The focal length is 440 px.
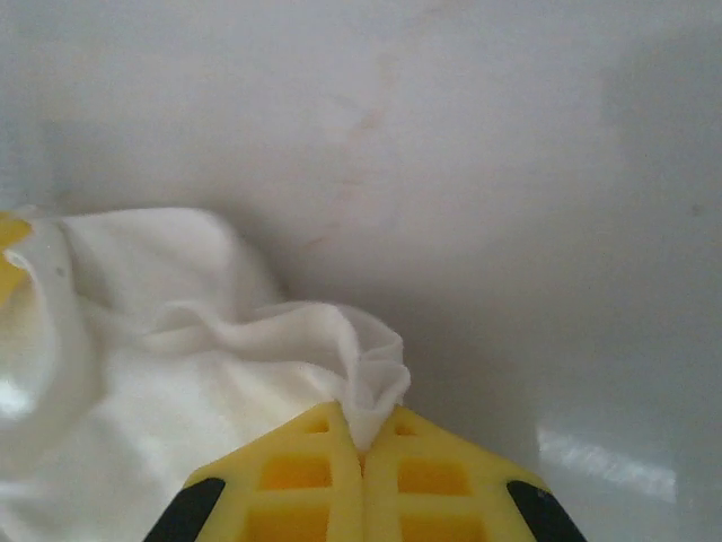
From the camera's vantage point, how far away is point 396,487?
63mm

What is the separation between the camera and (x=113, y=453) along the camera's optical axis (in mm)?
156

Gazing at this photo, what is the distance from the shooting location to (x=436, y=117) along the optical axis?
3.87 inches

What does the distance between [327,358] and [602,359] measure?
0.214ft

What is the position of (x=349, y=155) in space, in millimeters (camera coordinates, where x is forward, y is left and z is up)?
(113, 2, 30)

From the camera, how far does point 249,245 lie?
140mm

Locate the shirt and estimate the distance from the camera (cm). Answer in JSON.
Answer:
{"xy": [169, 373], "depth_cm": 14.0}

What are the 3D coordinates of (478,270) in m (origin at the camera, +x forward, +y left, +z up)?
(0.104, -0.028, 0.000)

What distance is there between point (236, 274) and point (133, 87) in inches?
3.05

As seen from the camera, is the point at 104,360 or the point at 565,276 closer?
the point at 565,276

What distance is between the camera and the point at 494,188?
9.6cm

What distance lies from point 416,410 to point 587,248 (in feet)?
0.212

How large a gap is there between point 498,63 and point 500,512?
8.0 centimetres

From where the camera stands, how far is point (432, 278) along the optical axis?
11.1cm

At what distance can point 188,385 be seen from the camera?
135 millimetres

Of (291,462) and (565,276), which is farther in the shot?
(565,276)

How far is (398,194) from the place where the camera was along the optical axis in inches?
4.29

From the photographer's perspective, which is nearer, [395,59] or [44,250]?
[395,59]
